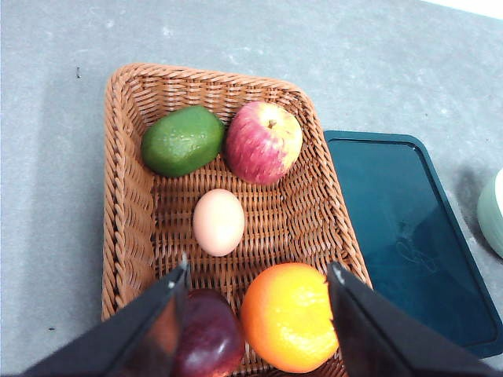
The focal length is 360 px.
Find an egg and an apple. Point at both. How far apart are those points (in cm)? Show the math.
Egg: pixel (219, 221), depth ≈ 29.2 cm
Apple: pixel (264, 142), depth ≈ 31.0 cm
Difference across the image ≈ 7.7 cm
Depth difference = 31.0 - 29.2 = 1.8 cm
Total distance = √(difference across the image² + depth difference²) = √(7.7² + 1.8²) = 7.9 cm
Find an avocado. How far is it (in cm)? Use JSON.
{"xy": [183, 140], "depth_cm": 30.1}
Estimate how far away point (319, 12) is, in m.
0.57
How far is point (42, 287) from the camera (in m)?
0.27
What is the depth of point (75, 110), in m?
0.35
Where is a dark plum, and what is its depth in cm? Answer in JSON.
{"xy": [208, 335], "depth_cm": 22.7}
